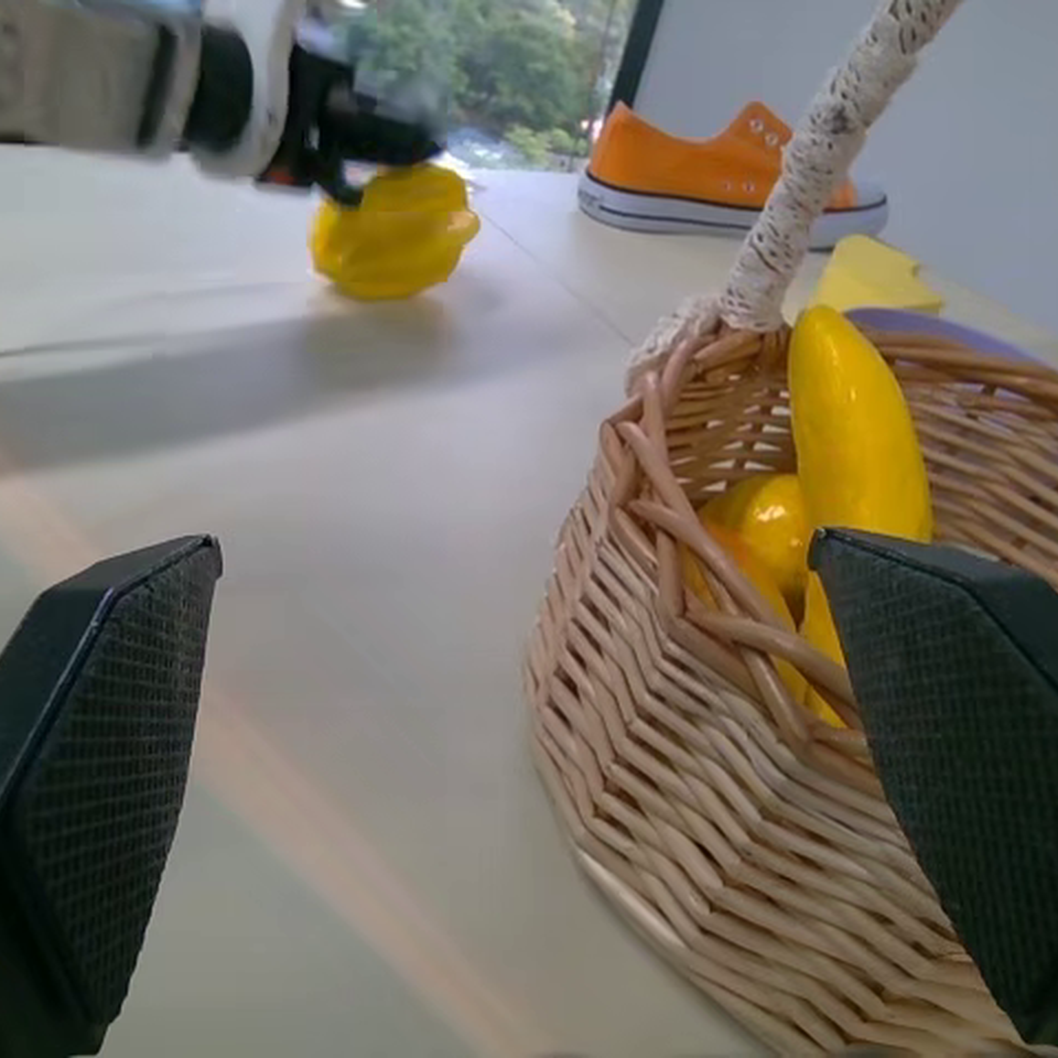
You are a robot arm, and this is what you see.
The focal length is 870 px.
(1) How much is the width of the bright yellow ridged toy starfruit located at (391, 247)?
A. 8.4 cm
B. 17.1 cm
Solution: A
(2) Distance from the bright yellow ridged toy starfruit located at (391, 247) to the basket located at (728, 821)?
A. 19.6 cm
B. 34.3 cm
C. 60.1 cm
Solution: B
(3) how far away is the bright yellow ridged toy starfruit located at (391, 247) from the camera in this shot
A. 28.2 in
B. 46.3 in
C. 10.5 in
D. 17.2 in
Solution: D
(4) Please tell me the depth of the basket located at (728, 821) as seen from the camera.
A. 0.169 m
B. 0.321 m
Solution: A
